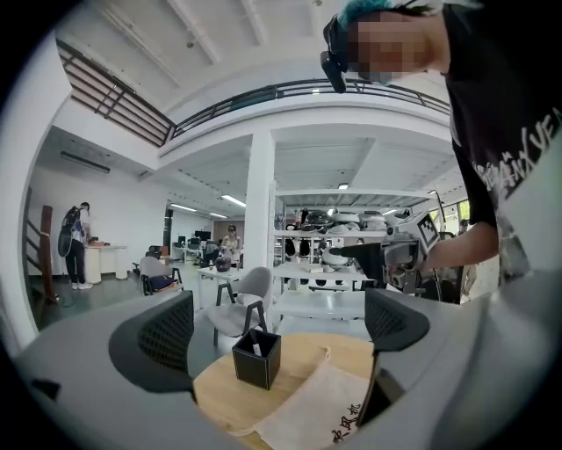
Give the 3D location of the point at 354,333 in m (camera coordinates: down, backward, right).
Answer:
(1.358, -1.310, 0.907)

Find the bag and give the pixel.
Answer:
(321,408)

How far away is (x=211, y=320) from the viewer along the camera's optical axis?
818 millimetres

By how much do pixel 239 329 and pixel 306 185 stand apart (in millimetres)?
3430

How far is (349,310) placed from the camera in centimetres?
122.1

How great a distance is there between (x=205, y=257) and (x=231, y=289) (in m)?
3.170

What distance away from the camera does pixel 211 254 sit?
3.734 meters

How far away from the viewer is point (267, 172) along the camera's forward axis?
4.450 feet

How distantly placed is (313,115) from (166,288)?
8.545ft

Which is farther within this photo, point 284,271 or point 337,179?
point 337,179

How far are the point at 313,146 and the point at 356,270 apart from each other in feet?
6.388

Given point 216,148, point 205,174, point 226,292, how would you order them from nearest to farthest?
1. point 216,148
2. point 226,292
3. point 205,174

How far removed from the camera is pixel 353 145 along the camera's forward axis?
1.810m

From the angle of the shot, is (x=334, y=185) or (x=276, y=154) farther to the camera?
(x=334, y=185)

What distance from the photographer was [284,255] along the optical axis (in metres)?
1.921

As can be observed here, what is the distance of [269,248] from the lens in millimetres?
1369

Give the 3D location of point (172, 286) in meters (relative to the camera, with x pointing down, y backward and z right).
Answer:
(0.701, -1.219, -1.302)

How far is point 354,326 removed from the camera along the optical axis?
1.459 metres
